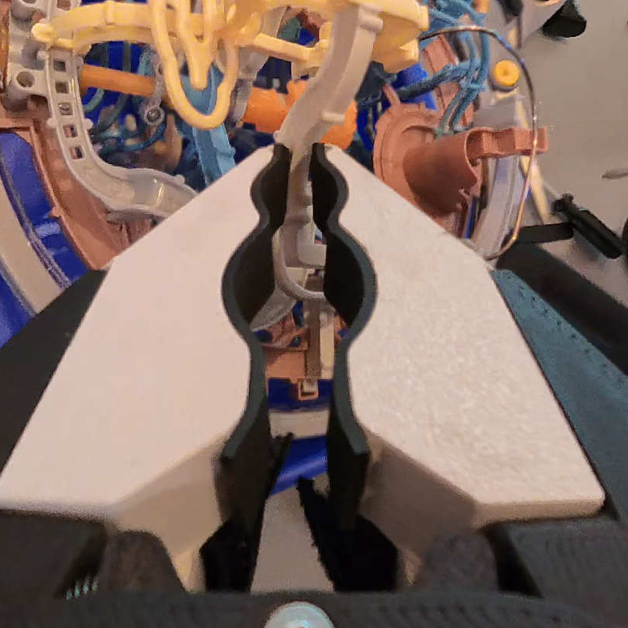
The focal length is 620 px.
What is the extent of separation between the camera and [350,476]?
0.076m

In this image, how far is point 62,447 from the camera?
7.2 centimetres

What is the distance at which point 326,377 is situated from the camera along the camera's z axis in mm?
178

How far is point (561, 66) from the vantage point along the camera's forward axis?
1.342 feet

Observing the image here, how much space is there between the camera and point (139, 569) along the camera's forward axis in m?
0.061

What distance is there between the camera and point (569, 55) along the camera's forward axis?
41.4 cm

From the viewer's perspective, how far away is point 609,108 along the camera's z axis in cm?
42.1

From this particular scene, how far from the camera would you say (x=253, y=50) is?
13.8 cm
